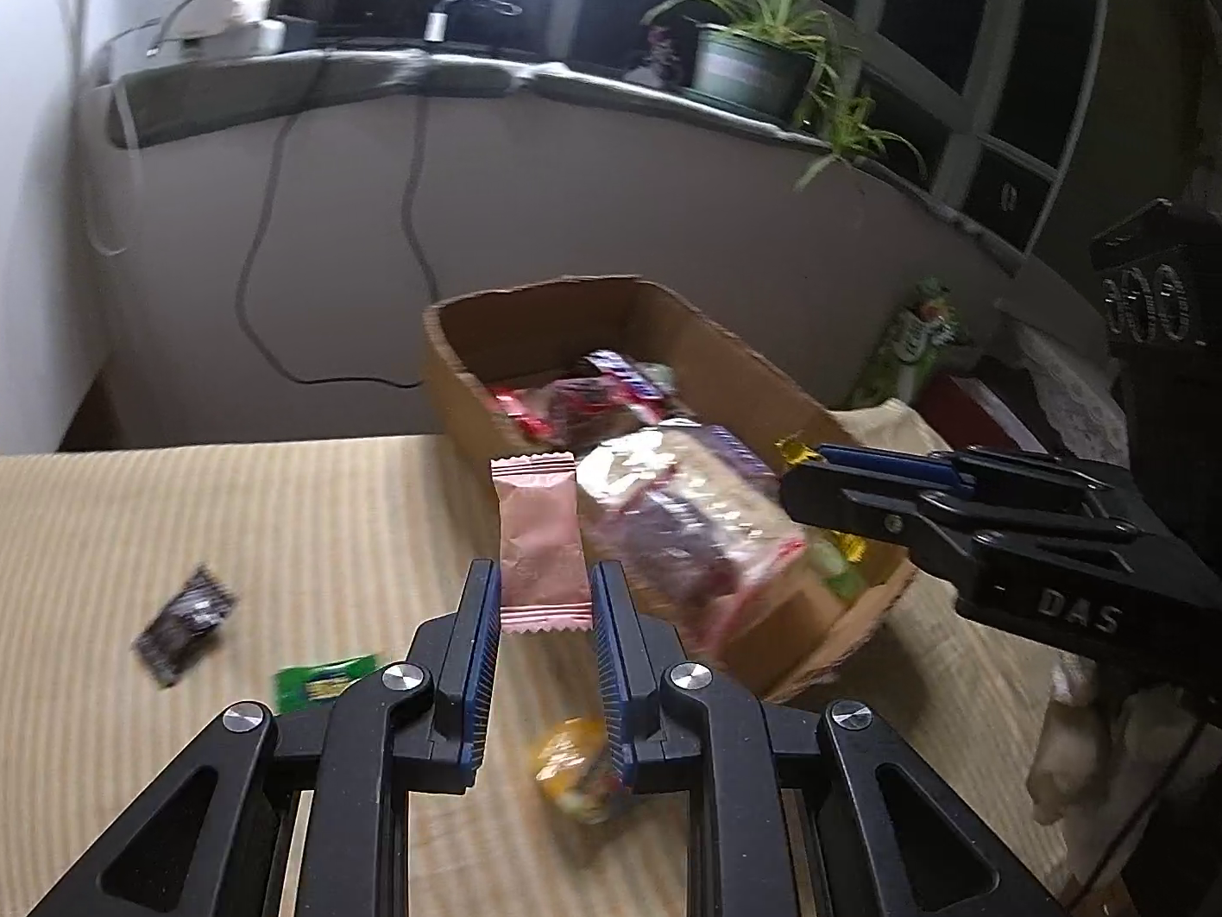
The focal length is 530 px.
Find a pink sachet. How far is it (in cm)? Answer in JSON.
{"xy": [544, 584], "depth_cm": 12.1}
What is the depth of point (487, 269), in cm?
55.3
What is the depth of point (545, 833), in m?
0.151
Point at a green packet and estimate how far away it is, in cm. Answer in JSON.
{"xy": [309, 686], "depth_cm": 17.0}
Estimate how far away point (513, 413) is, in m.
0.278
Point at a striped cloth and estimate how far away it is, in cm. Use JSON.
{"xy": [386, 529], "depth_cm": 23.9}
